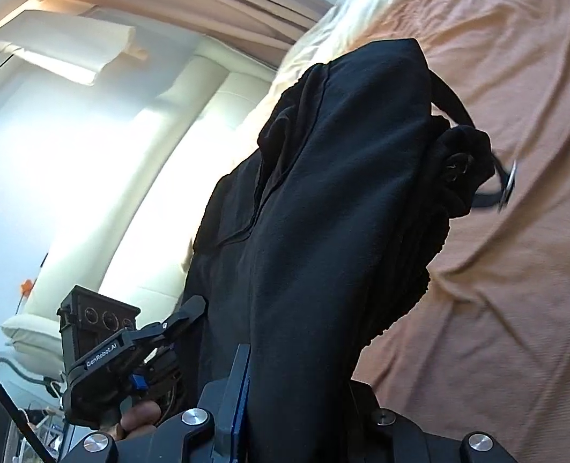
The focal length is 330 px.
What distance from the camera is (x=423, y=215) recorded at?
0.282 feet

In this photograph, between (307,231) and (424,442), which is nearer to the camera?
(424,442)

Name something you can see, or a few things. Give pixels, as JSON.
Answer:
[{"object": "belt ring", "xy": [508, 185]}]

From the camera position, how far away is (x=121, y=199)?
1.358 meters

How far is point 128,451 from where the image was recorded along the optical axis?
5.9 centimetres

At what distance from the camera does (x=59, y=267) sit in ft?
3.991

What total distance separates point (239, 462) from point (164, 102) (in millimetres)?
1757

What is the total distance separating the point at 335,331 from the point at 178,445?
0.140 feet

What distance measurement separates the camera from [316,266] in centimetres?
8.1

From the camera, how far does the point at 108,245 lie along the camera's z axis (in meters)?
1.311

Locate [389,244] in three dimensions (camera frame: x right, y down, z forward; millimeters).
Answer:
(25, 3, 80)

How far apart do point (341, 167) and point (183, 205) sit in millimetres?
1398

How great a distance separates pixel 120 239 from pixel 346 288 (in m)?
1.463

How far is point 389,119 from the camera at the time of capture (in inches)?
3.60

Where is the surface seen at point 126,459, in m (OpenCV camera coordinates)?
(-0.035, 0.049, 0.056)

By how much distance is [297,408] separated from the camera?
0.227ft

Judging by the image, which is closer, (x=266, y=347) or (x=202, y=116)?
(x=266, y=347)

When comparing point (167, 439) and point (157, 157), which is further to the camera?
point (157, 157)
